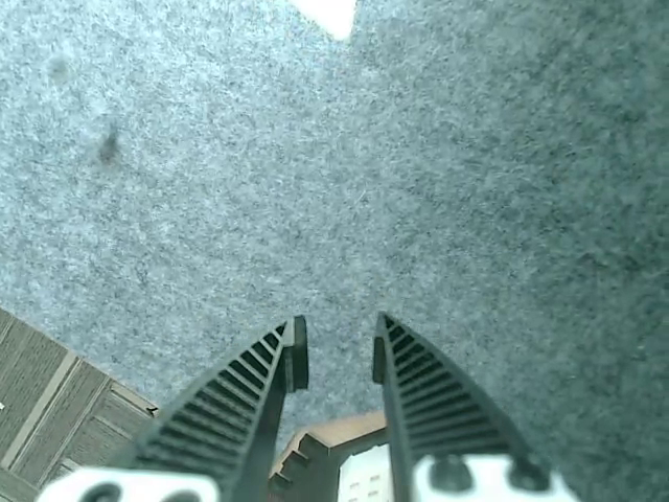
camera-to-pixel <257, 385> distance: 10.9 cm.
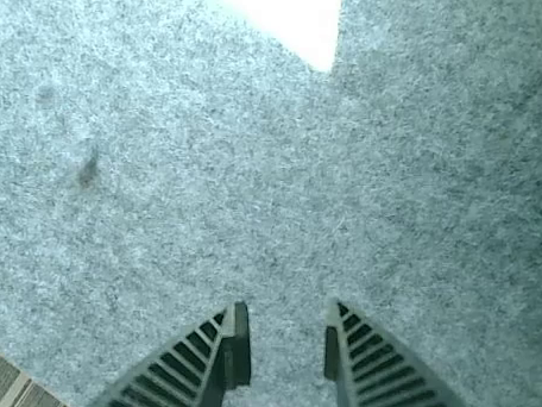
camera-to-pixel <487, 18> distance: 22.1 cm.
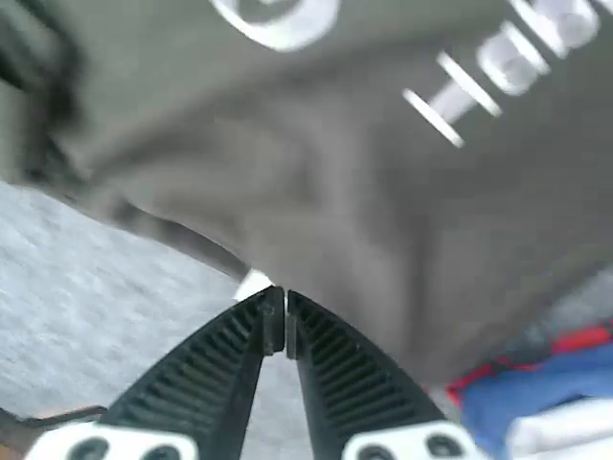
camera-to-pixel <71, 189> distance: 16.7 cm.
